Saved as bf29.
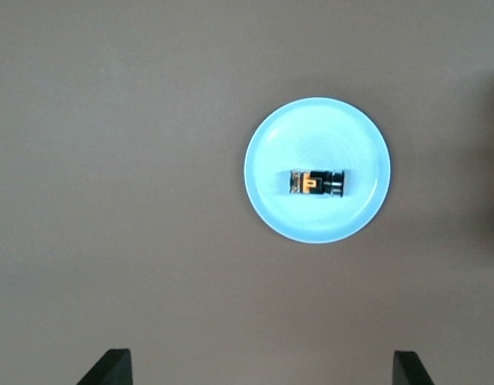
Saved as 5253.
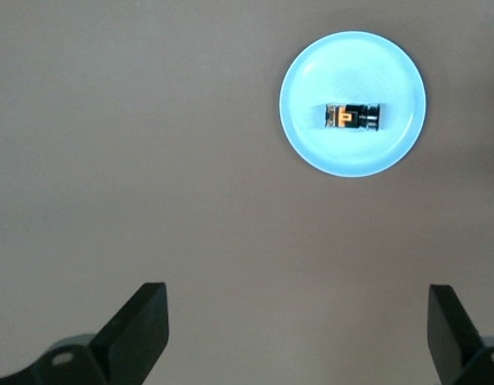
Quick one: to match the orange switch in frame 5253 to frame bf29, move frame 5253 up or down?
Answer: Down.
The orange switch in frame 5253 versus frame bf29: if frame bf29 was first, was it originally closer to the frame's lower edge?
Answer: Yes.
